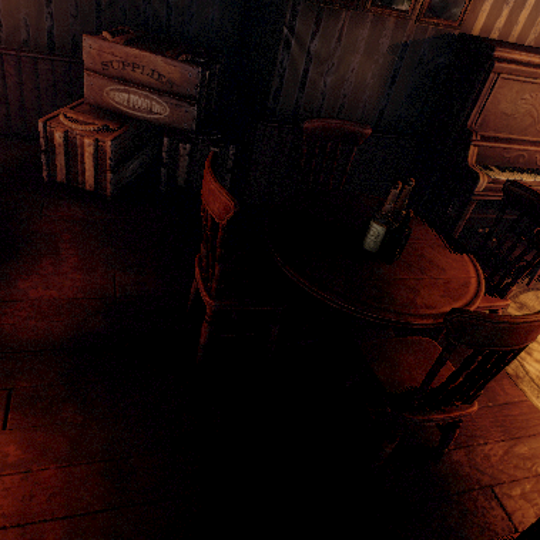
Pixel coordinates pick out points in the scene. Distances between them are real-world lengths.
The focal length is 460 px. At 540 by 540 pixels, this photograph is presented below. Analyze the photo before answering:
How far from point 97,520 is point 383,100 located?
13.5 feet

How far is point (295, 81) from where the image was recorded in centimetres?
406

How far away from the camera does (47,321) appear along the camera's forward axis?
289 cm

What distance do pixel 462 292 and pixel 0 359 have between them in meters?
2.71

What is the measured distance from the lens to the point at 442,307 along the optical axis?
253 cm

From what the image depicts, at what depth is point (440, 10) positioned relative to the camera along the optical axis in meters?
4.00

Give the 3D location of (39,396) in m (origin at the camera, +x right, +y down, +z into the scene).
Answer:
(-1.27, 0.69, 2.48)

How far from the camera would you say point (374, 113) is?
14.7ft

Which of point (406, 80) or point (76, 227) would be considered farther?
point (406, 80)

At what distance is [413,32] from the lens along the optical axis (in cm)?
408

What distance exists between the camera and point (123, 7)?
4410mm

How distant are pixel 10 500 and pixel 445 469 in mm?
2273

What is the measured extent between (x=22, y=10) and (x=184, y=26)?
1.52 meters

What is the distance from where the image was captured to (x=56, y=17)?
170 inches

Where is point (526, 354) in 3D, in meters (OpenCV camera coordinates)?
(2.01, 0.65, 3.64)

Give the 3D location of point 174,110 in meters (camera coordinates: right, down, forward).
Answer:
(-0.85, -1.42, 4.00)

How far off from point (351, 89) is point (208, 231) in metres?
2.59

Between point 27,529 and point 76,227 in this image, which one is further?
point 76,227

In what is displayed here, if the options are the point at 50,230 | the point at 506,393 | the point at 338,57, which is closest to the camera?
the point at 506,393

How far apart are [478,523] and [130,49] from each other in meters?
4.15

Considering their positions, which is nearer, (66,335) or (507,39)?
(66,335)

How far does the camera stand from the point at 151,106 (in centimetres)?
403

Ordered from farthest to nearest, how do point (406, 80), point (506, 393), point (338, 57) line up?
1. point (406, 80)
2. point (338, 57)
3. point (506, 393)
